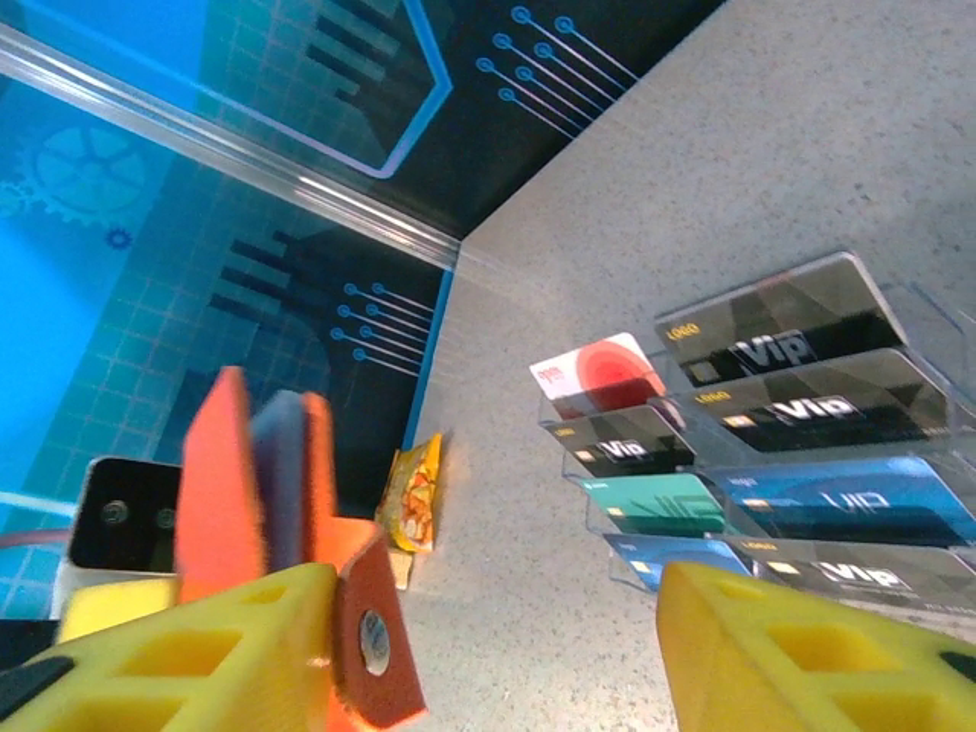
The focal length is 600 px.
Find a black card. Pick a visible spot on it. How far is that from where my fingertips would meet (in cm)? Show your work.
Where the fingertips would meet: at (499, 593), depth ≈ 9.3 cm
Black card: at (818, 311), depth ≈ 19.6 cm
Forward = object depth - fingertip depth = 19.6 - 9.3 = 10.3 cm
Right of the fingertips ≈ 10.7 cm
Down from the fingertips ≈ -5.5 cm
Distance = √(forward² + right² + down²) = √(10.3² + 10.7² + (-5.5)²) = 15.8 cm
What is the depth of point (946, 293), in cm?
26.2
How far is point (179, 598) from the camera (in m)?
0.147
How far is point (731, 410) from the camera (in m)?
0.241
